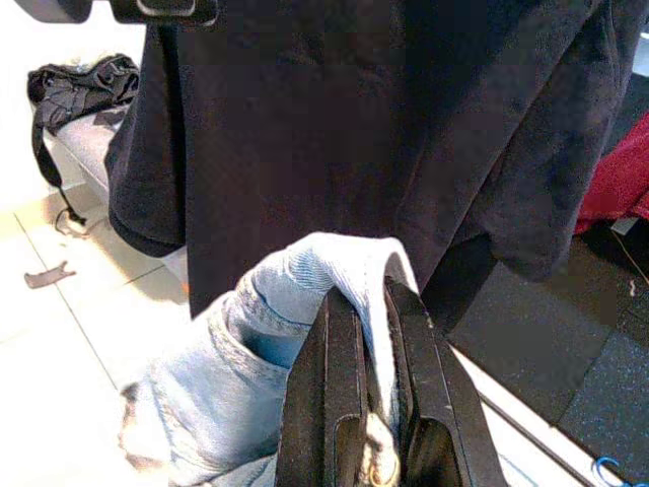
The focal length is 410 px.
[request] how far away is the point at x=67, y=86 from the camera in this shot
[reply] 900 mm
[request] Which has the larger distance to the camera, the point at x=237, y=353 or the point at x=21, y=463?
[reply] The point at x=21, y=463
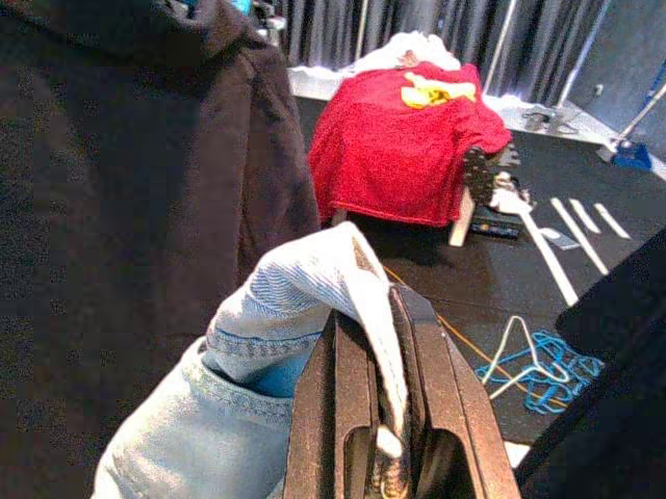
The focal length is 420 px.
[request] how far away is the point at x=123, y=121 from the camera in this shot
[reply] 276 mm
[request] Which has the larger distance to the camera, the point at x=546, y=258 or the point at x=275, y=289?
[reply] The point at x=546, y=258
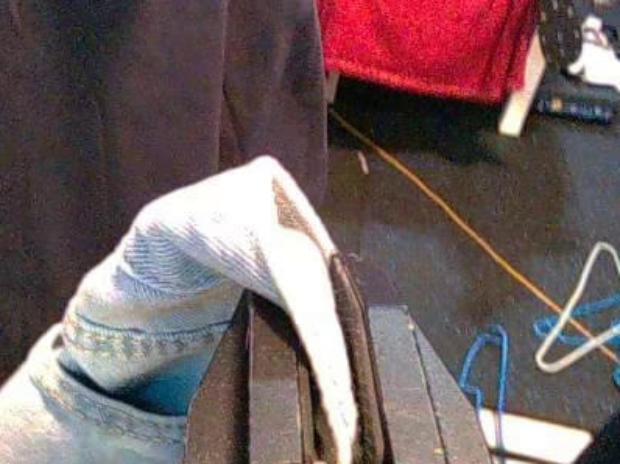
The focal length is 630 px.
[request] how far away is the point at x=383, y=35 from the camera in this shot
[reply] 1153 mm
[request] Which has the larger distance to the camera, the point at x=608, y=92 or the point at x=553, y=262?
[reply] The point at x=608, y=92
